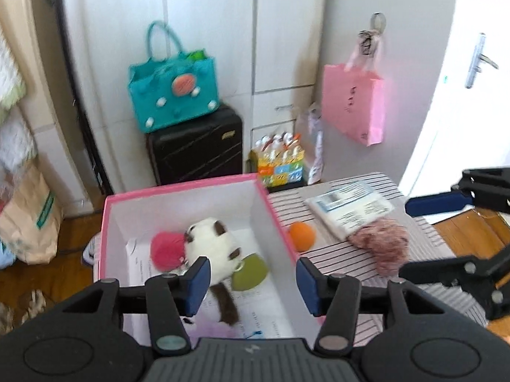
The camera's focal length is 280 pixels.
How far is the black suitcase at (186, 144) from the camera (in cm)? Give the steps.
True size ≈ 35.9 cm
Endpoints: (147, 150), (243, 136)
Size in pixels = √((243 - 147)² + (150 - 136)²) = 97 px
Depth = focal length × true size / size in pixels = 280 × 35.9 / 97 = 103.6 cm
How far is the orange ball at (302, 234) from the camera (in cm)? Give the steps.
True size ≈ 4.7 cm
Endpoints: (296, 221), (310, 249)
Size in pixels = √((310 - 296)² + (249 - 221)²) = 31 px
Depth = focal length × true size / size in pixels = 280 × 4.7 / 31 = 42.5 cm
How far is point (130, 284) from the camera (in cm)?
34.6
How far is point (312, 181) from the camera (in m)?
1.511
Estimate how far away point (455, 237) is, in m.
1.250
